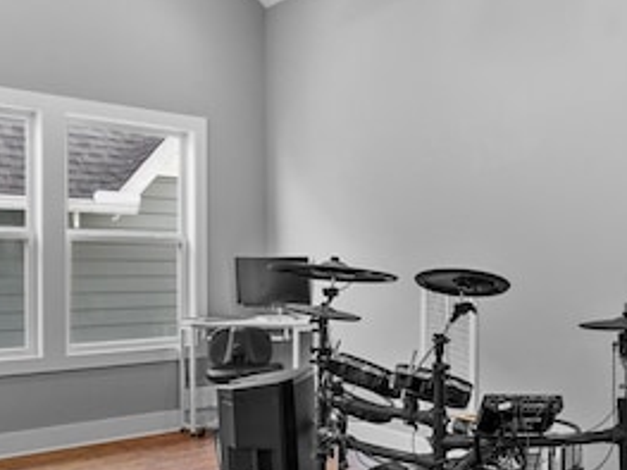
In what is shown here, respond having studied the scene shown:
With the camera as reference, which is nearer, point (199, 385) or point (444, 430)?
point (444, 430)

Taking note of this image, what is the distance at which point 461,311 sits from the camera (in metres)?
2.36

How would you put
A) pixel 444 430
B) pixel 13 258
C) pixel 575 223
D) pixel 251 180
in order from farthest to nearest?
pixel 251 180, pixel 13 258, pixel 575 223, pixel 444 430

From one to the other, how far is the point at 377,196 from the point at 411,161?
364 mm

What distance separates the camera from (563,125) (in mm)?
3500

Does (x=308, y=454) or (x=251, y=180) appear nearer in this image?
(x=308, y=454)

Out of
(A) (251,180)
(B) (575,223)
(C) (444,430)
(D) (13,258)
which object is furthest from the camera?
(A) (251,180)

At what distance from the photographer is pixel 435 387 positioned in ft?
7.63

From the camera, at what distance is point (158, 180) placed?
5.35 metres

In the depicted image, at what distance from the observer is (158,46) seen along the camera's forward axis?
5.23 m

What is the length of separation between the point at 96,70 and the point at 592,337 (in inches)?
138

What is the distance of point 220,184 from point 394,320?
1.76 meters

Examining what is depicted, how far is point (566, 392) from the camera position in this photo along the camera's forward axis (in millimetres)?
3436

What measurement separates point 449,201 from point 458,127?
0.41 meters

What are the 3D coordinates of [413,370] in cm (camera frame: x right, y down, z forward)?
(37, 50, 267)

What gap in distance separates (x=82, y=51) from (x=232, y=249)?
5.47 ft

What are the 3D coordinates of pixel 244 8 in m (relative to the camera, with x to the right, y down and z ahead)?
(-0.49, -1.67, 5.64)

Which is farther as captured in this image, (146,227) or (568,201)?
(146,227)

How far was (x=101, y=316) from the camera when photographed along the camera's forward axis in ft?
16.5

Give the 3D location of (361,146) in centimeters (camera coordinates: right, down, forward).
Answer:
(32, -56, 479)

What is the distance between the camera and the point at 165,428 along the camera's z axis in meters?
5.11

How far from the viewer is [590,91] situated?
338 cm

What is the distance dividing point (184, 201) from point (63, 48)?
1.27 meters
